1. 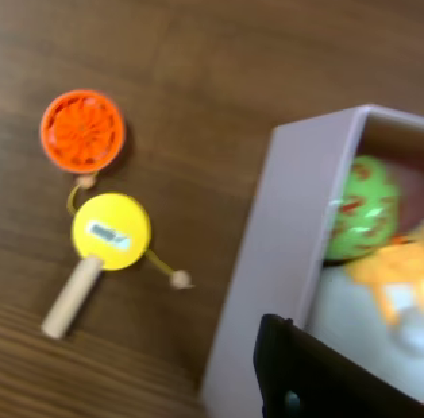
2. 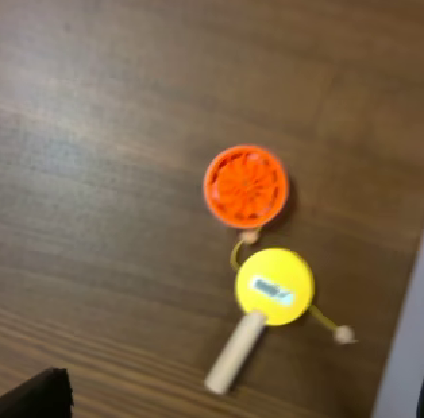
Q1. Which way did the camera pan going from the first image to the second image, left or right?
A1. left

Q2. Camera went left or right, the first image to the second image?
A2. left

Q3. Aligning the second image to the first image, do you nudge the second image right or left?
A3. left

